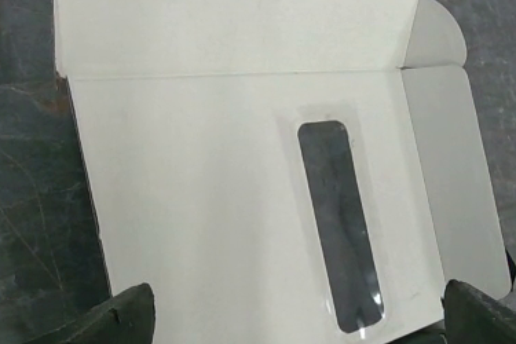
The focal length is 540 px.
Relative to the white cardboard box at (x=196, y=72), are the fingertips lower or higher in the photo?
Lower.
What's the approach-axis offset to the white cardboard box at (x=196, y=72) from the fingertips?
20.8 cm.
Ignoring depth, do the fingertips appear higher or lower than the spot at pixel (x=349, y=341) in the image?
Higher.
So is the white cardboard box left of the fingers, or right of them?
Left.
